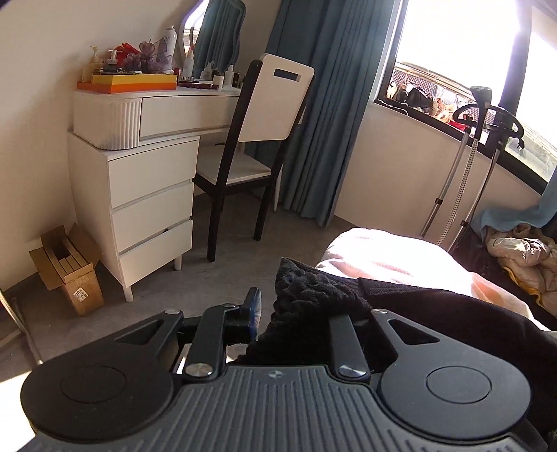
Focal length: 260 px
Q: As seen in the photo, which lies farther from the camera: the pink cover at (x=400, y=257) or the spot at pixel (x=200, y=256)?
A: the spot at pixel (x=200, y=256)
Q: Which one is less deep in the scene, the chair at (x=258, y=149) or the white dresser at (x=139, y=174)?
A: the white dresser
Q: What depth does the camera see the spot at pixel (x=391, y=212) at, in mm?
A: 1474 mm
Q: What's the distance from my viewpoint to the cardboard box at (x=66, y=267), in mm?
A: 697 mm
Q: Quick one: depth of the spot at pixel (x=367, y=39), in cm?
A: 108.9 cm
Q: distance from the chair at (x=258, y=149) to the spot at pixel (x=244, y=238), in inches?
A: 23.1 in
